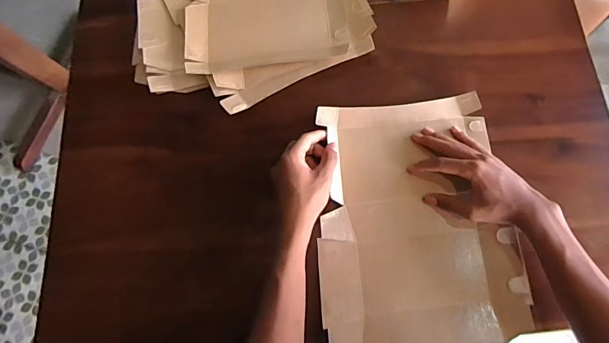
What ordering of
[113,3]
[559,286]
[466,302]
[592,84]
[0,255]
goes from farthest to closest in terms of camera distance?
1. [0,255]
2. [113,3]
3. [592,84]
4. [466,302]
5. [559,286]

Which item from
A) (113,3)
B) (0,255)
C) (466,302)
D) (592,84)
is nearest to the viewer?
(466,302)

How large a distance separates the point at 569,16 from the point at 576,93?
14.0cm

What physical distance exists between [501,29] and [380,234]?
40.4 centimetres

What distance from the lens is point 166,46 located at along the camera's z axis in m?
0.597

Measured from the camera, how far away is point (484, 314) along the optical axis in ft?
1.531

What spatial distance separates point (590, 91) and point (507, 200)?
247 millimetres

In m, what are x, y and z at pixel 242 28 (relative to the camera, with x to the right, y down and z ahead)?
(-0.090, -0.218, 0.602)

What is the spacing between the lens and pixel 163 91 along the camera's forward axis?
0.583 meters

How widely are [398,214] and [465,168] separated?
0.355ft

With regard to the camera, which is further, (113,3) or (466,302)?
(113,3)

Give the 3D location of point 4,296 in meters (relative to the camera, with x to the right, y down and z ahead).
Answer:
(-0.906, 0.382, 1.363)

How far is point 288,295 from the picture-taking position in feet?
1.410

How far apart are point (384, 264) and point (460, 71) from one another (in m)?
0.304

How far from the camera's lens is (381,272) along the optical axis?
1.638ft

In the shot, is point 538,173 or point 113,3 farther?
point 113,3

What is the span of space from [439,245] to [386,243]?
69 mm

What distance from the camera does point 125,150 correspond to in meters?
0.559

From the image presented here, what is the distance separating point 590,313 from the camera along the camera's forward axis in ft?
1.263

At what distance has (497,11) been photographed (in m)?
0.601

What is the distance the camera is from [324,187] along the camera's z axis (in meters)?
0.463

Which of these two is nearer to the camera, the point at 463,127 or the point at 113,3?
the point at 463,127

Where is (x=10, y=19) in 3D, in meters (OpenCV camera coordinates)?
(-1.041, -0.549, 1.549)
